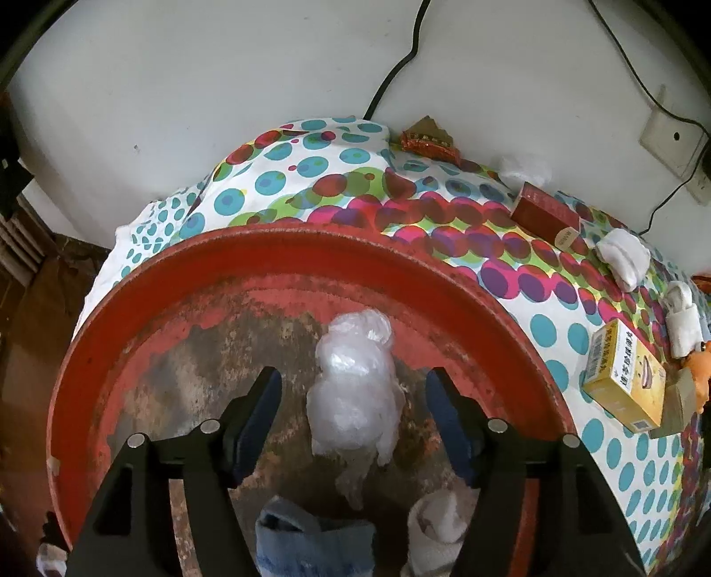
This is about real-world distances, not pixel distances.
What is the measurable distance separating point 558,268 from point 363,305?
166mm

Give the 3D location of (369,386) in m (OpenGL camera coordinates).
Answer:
(0.006, -0.034, -0.104)

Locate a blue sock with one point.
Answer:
(311,546)

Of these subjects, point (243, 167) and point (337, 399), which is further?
point (243, 167)

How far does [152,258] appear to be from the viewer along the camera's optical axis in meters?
0.14

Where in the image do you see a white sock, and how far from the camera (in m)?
(440, 528), 0.079 m

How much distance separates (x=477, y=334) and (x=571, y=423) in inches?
2.84

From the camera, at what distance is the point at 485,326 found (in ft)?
0.41

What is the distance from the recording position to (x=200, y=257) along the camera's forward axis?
0.491ft

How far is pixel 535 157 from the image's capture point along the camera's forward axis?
0.20m

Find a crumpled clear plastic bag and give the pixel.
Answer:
[356, 391]

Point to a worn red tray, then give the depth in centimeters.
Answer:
(276, 249), 15.4 centimeters

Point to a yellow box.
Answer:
(627, 382)

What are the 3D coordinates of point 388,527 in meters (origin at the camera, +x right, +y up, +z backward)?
(0.017, -0.117, -0.104)

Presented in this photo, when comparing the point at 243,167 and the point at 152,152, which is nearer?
the point at 243,167

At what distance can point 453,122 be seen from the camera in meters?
0.22

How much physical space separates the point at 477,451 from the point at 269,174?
0.22m

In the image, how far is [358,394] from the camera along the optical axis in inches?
3.98

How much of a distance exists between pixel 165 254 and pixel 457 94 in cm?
28.0

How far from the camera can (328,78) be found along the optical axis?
0.21 meters

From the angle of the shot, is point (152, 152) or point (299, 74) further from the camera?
point (152, 152)

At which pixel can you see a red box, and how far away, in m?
(545,213), 0.175 m

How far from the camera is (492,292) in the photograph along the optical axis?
0.556 ft
